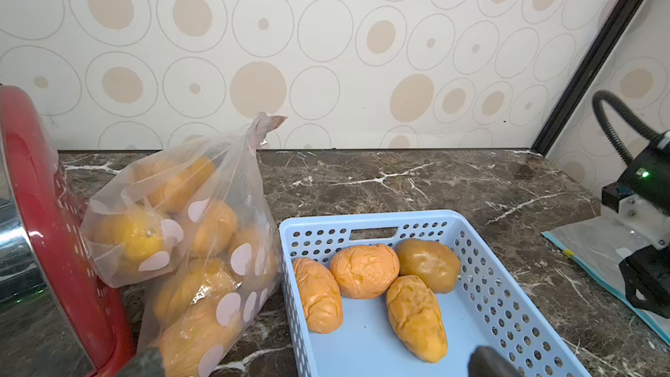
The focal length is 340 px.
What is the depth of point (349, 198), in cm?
58.0
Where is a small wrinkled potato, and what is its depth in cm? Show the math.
Location: (412, 301)
Opposite edges: (391, 325), (441, 314)
Size in pixels = sqrt((441 - 391)^2 + (325 - 314)^2) = 51 px
Real size: about 5.5 cm
Distance = focal length * real size / size in pixels = 340 * 5.5 / 51 = 36.7 cm
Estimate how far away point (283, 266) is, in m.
0.376
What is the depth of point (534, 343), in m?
0.350
